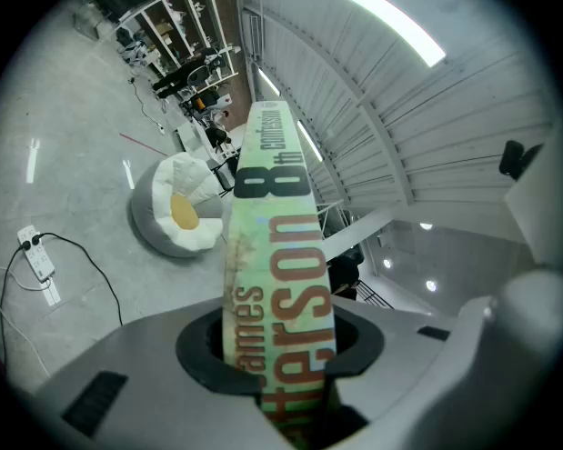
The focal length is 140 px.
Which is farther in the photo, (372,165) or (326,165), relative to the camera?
(326,165)

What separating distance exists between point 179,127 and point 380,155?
4174 mm

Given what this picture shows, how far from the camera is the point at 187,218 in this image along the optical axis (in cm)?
120.4

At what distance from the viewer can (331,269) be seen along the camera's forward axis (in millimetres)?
2426

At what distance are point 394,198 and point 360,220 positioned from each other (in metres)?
0.967

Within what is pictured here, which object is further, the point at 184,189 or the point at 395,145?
the point at 395,145

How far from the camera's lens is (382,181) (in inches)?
100.03

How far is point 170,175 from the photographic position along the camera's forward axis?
35.95 inches

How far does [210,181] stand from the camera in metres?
1.495

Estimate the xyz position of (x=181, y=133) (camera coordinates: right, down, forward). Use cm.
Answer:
(-208.4, -193.1, 217.7)

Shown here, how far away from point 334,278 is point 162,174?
276.3 centimetres

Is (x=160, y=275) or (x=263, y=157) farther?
(x=160, y=275)

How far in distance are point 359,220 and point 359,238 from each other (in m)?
0.388

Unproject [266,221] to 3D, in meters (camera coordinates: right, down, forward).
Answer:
(-0.010, -0.002, 0.085)

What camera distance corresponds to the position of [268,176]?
99mm

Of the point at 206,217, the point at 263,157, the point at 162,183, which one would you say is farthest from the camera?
the point at 206,217

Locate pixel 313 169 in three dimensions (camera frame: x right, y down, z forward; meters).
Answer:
(1.355, -2.362, 5.552)

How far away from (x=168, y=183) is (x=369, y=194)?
12.935 ft

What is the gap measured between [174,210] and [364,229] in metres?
2.869

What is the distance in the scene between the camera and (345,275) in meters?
2.294

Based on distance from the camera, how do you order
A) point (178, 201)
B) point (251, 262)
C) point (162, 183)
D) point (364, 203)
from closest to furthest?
point (251, 262) < point (162, 183) < point (178, 201) < point (364, 203)

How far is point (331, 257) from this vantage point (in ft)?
7.737

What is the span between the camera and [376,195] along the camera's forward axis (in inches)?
117.39
